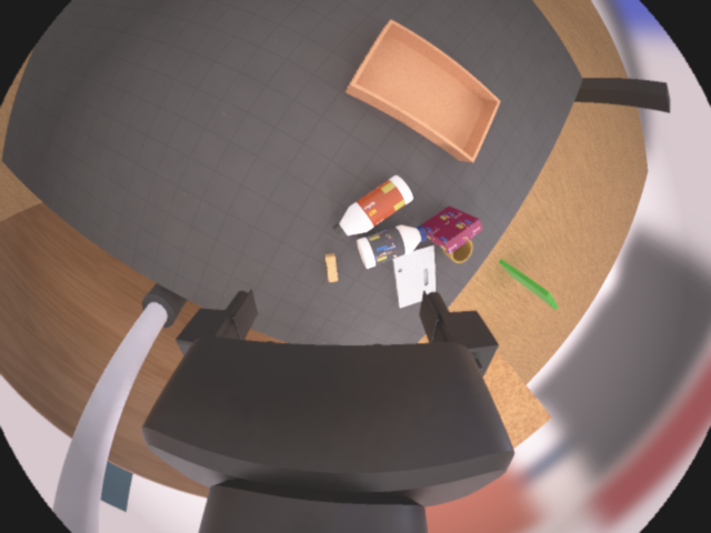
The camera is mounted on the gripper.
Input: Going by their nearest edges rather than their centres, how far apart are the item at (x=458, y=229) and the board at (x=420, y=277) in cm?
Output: roughly 2.4 centimeters
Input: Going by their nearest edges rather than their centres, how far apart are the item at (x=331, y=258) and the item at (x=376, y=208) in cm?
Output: roughly 3.7 centimeters
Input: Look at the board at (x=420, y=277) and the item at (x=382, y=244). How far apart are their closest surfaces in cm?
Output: roughly 1.3 centimeters
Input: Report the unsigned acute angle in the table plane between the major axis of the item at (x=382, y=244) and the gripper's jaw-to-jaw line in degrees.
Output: roughly 16 deg
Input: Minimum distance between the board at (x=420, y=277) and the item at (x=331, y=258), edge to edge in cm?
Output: roughly 11.3 centimeters
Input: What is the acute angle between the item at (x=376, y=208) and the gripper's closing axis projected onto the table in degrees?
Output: roughly 34 deg
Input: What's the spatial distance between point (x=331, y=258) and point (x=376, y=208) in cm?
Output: roughly 12.6 centimeters
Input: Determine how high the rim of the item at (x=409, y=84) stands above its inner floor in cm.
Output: roughly 4.1 centimeters
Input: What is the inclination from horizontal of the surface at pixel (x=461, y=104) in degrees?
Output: roughly 0 deg
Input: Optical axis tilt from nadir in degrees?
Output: roughly 29 deg
